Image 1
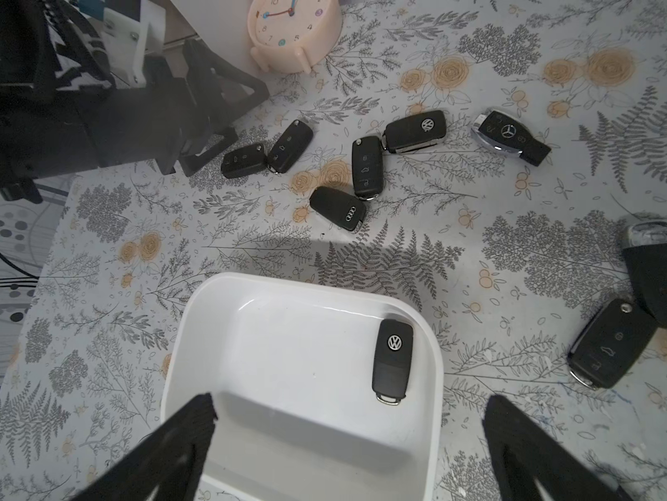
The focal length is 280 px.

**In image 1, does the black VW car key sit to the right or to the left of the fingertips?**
right

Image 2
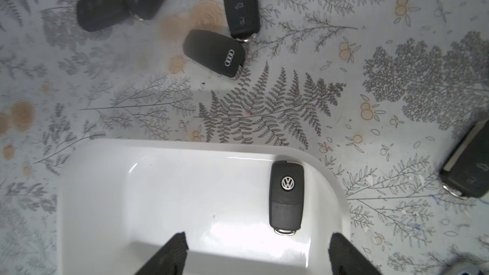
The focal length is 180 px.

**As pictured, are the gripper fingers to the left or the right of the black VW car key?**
right

